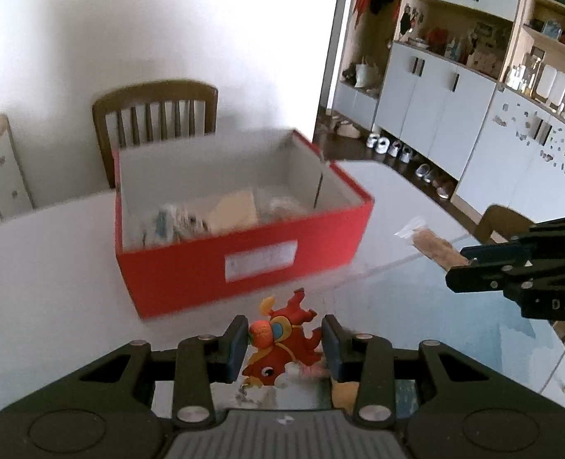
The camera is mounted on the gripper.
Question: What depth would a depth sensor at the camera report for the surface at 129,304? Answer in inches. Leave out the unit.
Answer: 12.8

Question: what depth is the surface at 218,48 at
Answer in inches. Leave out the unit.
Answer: 38.8

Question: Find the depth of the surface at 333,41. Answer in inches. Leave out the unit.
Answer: 105.0

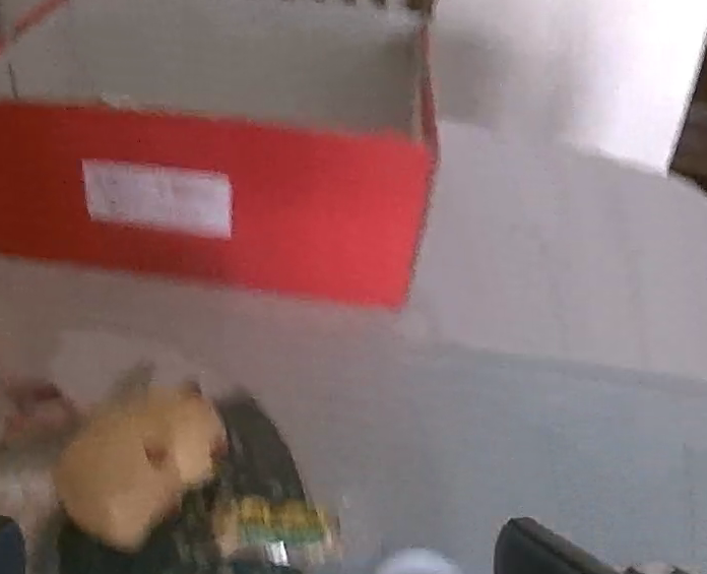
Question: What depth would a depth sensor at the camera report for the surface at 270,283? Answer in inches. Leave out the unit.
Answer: 16.6

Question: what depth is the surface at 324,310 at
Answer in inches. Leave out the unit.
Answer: 16.6

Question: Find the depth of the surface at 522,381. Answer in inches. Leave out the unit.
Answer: 15.6

